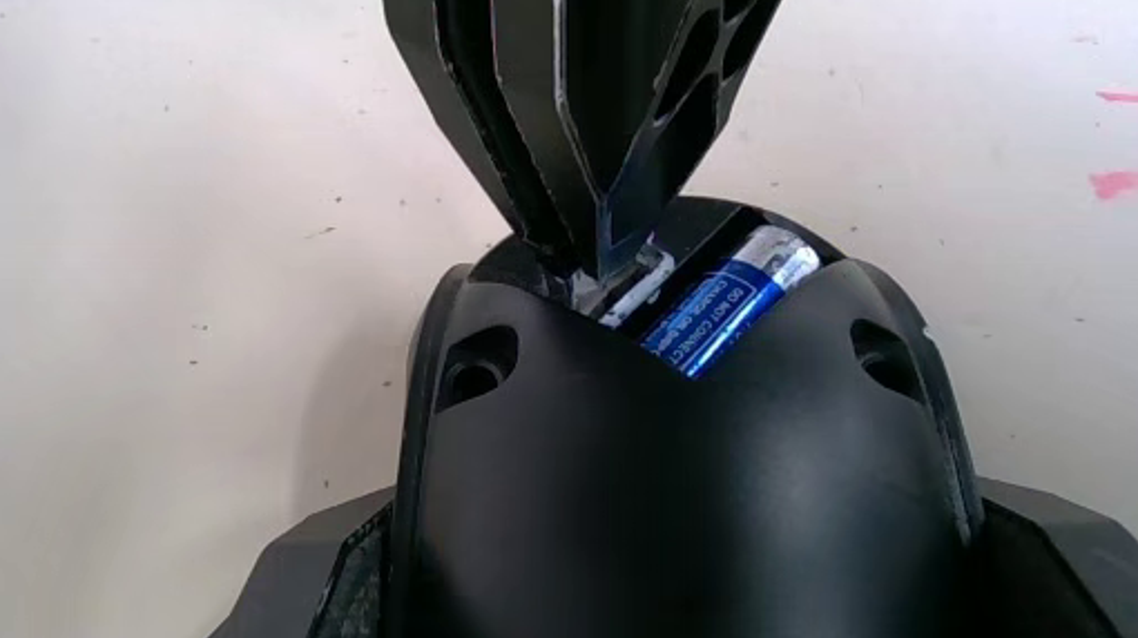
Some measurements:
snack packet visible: no
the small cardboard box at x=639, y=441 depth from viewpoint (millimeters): no small cardboard box in this image
